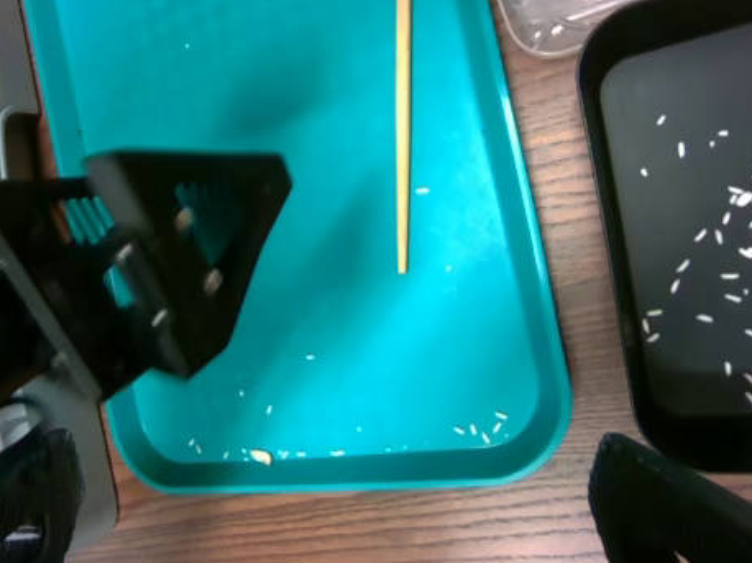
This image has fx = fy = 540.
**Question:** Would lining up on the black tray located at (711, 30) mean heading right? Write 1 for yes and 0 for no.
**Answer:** 1

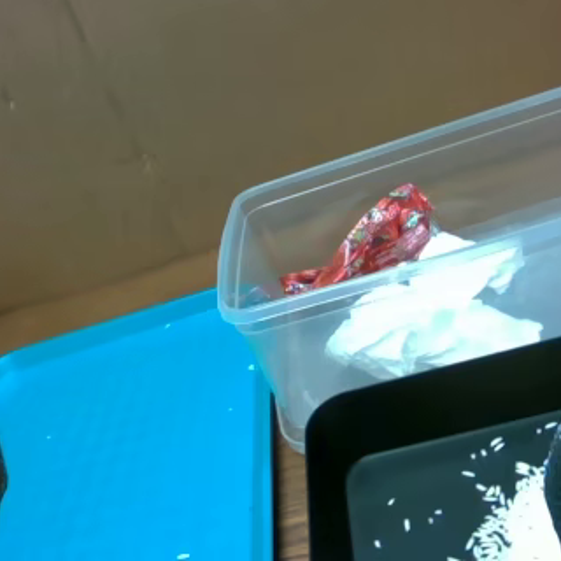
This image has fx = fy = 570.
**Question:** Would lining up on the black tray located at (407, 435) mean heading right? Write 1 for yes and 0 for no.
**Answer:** 1

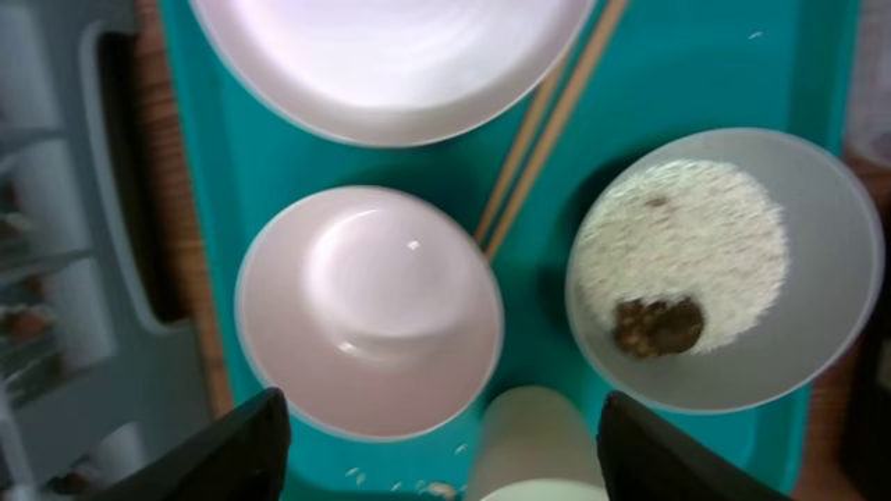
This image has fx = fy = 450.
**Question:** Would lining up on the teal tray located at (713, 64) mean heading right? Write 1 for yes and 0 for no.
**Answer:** 1

